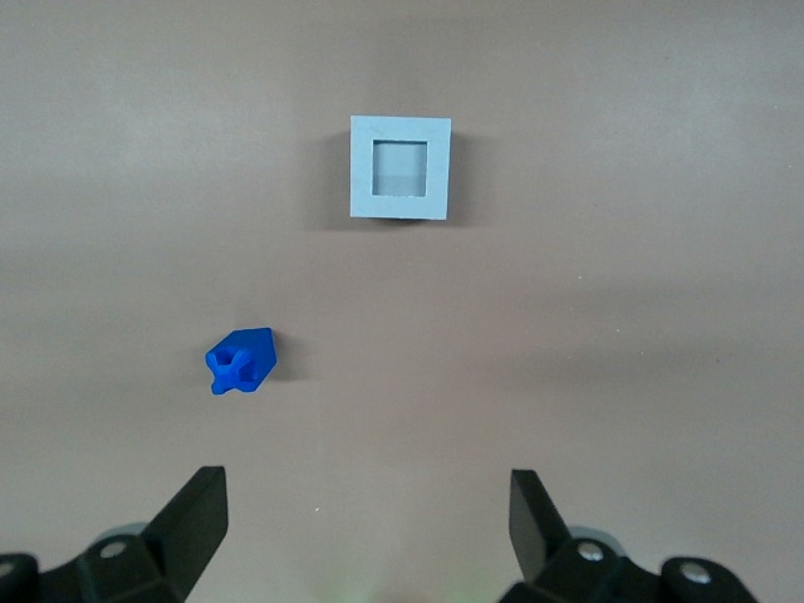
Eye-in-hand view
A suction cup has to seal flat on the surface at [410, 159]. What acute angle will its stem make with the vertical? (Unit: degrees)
around 5°
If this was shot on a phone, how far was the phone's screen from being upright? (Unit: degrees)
around 77°
